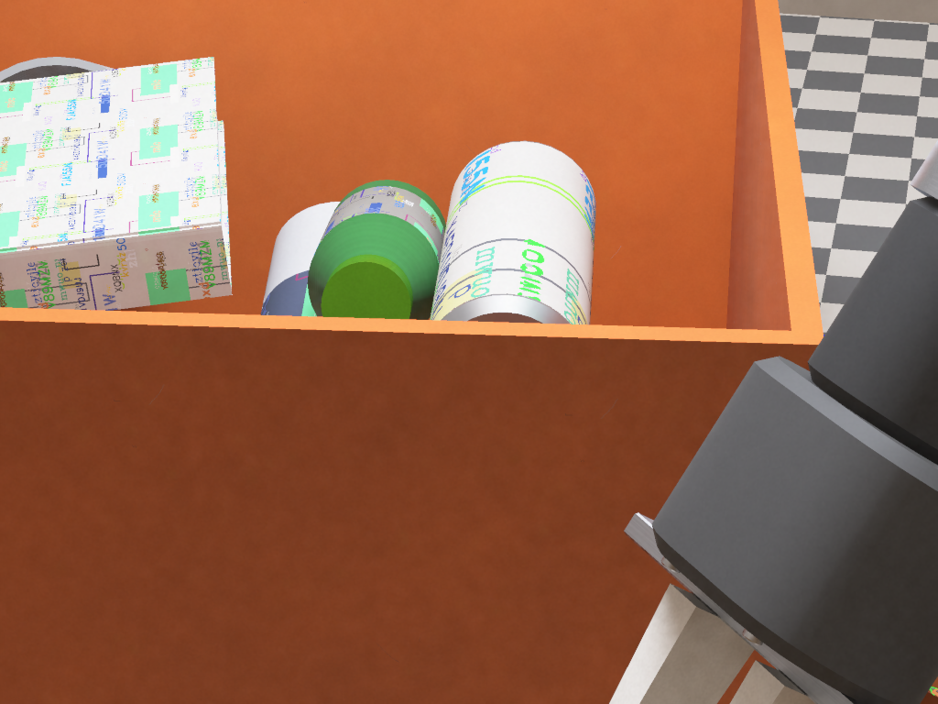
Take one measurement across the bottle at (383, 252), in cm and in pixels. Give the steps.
Physical size ~ 4.2 cm
Edge pixels: (319, 242), (439, 262)
Size in the image = sqrt((439 - 319)**2 + (262 - 242)**2) = 122 px
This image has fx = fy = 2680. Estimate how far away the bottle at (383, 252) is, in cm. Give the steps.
Distance from the camera = focal length * physical size / size in the image = 2680 * 4.2 / 122 = 92.3 cm
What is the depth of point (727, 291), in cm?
112.0
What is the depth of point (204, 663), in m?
0.752
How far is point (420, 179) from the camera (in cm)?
110.7
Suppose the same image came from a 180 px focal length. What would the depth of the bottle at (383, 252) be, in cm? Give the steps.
Distance from the camera = focal length * physical size / size in the image = 180 * 4.2 / 122 = 6.2 cm
